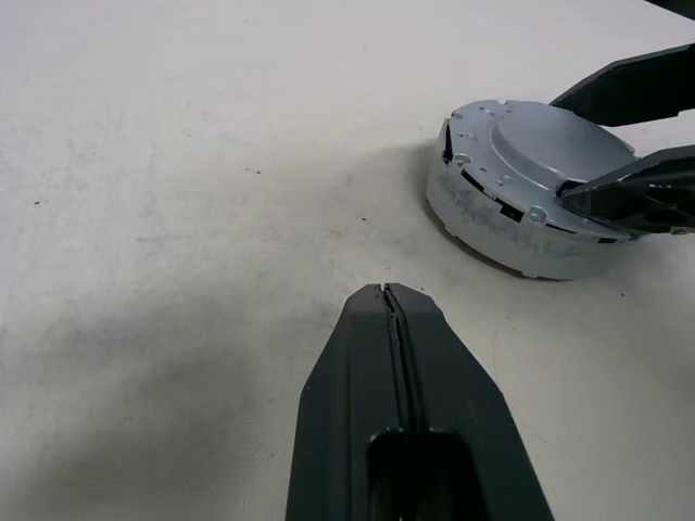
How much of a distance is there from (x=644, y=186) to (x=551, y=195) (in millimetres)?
30

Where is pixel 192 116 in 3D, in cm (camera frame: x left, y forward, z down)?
(7.8, 21.2, -7.3)

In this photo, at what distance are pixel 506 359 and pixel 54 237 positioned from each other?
168mm

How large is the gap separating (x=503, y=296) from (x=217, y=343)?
0.11 meters

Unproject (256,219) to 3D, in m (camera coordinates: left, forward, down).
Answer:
(0.037, 0.173, -0.017)

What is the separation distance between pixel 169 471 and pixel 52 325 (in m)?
0.06

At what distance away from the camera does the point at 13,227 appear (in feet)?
0.50

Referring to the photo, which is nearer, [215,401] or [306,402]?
[306,402]

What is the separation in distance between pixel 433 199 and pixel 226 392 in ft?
0.37

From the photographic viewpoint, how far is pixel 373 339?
7.0 cm

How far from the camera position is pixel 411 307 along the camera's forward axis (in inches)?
3.09

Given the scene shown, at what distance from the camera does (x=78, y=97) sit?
0.21 m

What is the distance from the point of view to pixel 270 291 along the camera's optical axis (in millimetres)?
151

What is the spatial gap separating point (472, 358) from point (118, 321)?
11.5 cm

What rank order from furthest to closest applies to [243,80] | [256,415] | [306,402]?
1. [243,80]
2. [256,415]
3. [306,402]

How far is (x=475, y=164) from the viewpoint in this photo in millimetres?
164

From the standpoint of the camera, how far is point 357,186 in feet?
0.64

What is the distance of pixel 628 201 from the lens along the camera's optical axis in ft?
0.46

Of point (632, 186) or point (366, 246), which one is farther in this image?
point (366, 246)

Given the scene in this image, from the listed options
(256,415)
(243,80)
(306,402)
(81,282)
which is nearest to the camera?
(306,402)

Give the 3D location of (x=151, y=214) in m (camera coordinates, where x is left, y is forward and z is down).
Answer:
(0.078, 0.167, -0.019)

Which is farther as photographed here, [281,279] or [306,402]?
[281,279]

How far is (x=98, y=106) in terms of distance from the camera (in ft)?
0.68
